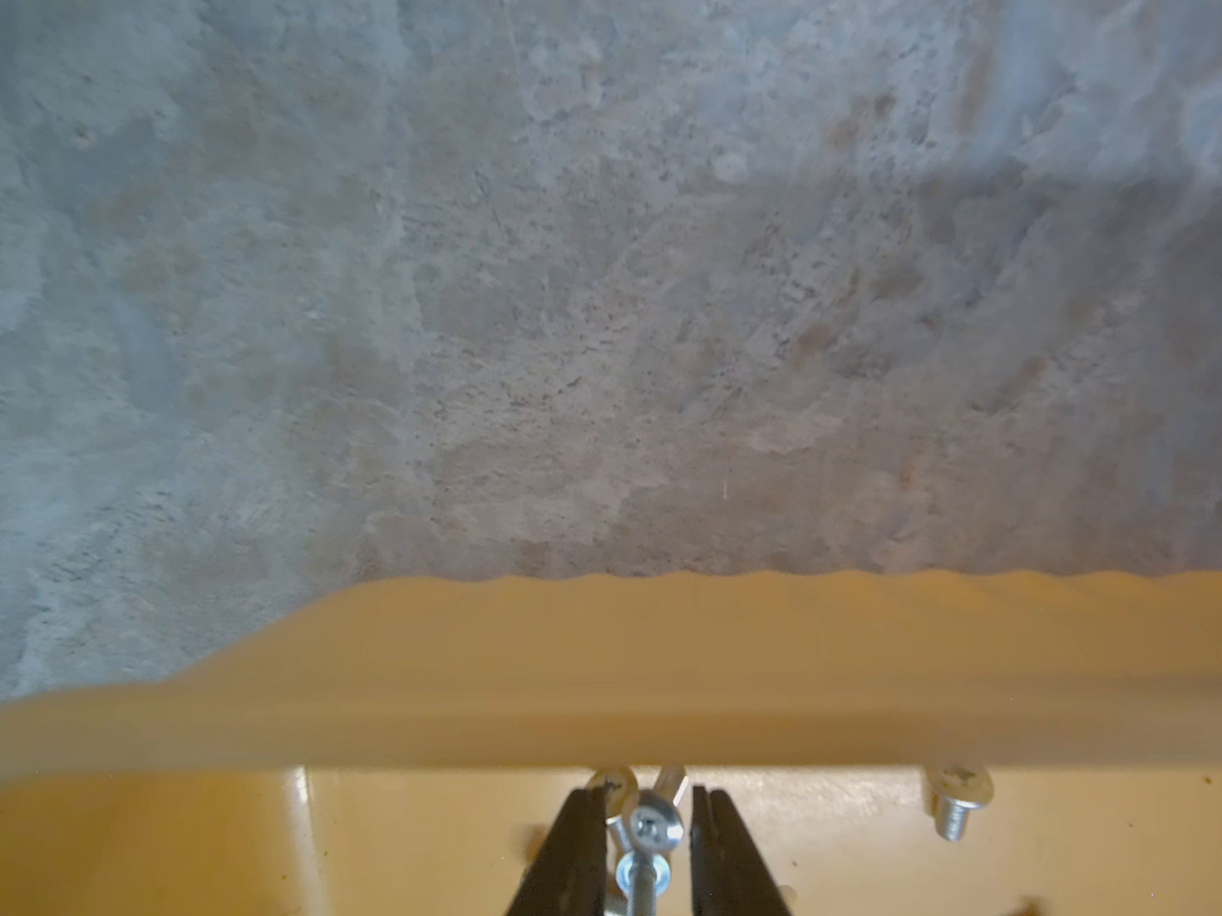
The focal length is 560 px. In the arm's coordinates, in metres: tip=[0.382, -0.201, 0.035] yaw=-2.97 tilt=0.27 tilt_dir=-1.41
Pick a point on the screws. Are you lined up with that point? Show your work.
Screws: at (652, 832)
Where the gripper would land: (652, 734)
Error right in the picture ≈ 0.000 m
Error up in the picture ≈ -0.017 m
Picture right, in the arm's axes = (cos(yaw), sin(yaw)) = (cos(-2.97), sin(-2.97)) = (-0.985, -0.171)
Picture up, in the arm's axes = (-sin(yaw), cos(yaw)) = (0.171, -0.985)
Move = error right × picture right + error up × picture up = 0.000 × (-0.985, -0.171) + (-0.017) × (0.171, -0.985) = (-0.003, 0.017) m
Target = tip + move = (0.382, -0.201) + (-0.003, 0.017) = (0.379, -0.184) m
Length of the move = √((-0.003)² + 0.017²) = 0.017 m
Lined up (within 0.02 m)? 0.017 < 0.02, so yes
